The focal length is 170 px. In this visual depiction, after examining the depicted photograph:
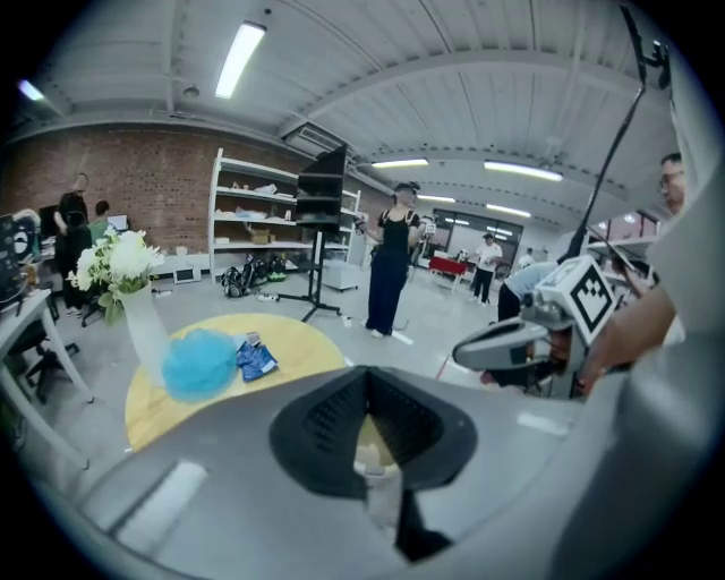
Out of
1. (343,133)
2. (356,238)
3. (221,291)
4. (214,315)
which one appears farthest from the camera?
(356,238)

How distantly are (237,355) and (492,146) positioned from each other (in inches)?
143.88

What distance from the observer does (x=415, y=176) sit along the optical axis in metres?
4.223

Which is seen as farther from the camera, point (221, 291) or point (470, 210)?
point (470, 210)

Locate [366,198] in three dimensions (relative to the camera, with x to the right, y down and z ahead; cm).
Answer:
(5.7, -246.2, 480.1)

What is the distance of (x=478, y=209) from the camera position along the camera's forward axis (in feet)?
16.098

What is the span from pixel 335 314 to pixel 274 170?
2460 millimetres

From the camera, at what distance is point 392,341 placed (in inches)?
70.22

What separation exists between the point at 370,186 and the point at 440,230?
2.943 metres

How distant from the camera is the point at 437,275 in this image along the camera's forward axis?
576.5cm

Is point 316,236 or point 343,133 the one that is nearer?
point 316,236

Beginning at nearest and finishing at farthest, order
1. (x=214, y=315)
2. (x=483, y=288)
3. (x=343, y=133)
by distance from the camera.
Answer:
(x=214, y=315) < (x=343, y=133) < (x=483, y=288)

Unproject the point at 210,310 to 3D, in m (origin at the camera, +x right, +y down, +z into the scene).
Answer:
(-1.783, 0.345, 1.561)

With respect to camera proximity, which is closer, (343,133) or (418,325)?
(418,325)

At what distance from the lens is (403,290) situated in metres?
3.534

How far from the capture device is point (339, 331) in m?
1.784

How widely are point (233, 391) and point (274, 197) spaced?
2.944m

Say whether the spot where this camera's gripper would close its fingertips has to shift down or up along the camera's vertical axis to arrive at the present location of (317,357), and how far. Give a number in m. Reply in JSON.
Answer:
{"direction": "down", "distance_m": 0.171}

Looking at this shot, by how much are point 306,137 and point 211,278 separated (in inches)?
114.67

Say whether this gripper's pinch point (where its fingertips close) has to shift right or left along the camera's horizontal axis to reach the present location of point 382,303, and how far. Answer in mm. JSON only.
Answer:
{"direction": "right", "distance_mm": 176}

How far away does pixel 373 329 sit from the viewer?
191.2 centimetres

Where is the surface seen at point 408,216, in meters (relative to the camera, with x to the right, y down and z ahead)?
(0.408, -0.601, 1.511)

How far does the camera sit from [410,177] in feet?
14.394

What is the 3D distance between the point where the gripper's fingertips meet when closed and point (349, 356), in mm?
1487

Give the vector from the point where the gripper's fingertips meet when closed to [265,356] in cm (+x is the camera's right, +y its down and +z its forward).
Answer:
(-27.5, 15.0, 29.2)

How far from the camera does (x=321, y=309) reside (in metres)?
2.145

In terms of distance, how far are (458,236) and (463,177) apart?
7.909 feet
